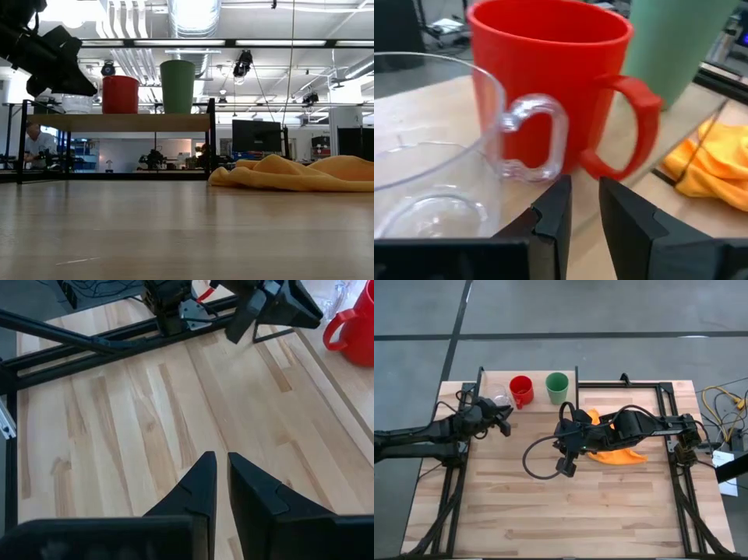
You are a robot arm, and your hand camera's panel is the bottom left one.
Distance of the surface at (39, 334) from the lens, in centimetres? 46.4 centimetres
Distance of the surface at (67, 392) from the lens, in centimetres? 54.8 centimetres
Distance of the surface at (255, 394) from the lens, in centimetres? 49.8 centimetres
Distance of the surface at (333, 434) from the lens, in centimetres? 44.4 centimetres
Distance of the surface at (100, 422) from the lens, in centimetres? 50.9 centimetres
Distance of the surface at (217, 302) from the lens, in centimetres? 59.4 centimetres
